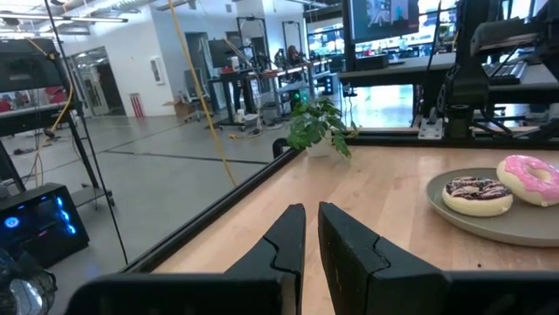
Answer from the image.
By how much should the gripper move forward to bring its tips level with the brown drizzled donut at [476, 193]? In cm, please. Still 25.6 centimeters.
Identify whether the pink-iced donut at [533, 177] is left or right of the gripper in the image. Confirmed: right.
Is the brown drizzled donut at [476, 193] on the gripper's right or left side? Right for the brown drizzled donut at [476, 193].
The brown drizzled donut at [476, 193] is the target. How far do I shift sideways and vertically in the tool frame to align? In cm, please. It's 26.1 centimeters right and 12.2 centimeters down.
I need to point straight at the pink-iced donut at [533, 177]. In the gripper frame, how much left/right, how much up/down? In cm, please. You'd move 34.2 centimeters right and 10.1 centimeters down.
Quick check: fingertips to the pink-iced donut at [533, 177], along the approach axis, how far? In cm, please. About 26.6 centimeters along the axis.
